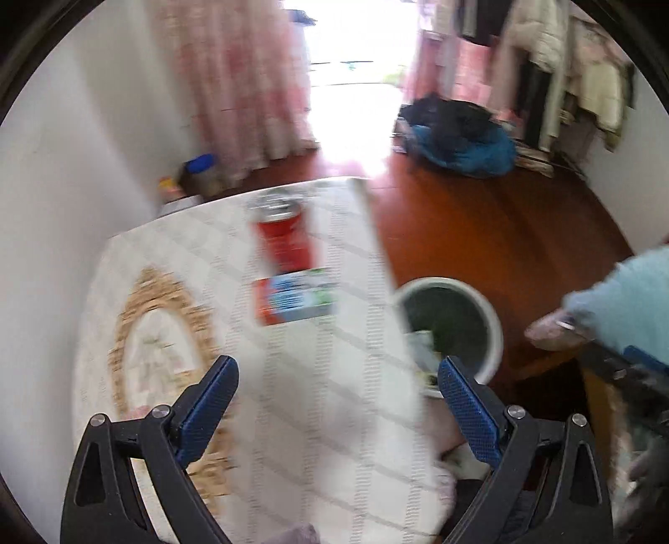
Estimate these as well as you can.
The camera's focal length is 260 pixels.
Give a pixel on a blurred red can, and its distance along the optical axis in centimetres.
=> [283, 241], 26.0 cm
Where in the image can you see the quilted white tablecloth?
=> [335, 418]
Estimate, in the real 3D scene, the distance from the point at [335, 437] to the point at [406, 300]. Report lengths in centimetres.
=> Straight line: 35.3 cm.
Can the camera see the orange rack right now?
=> No.
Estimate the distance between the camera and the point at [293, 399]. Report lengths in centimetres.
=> Maybe 26.0 cm.
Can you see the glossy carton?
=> Yes.
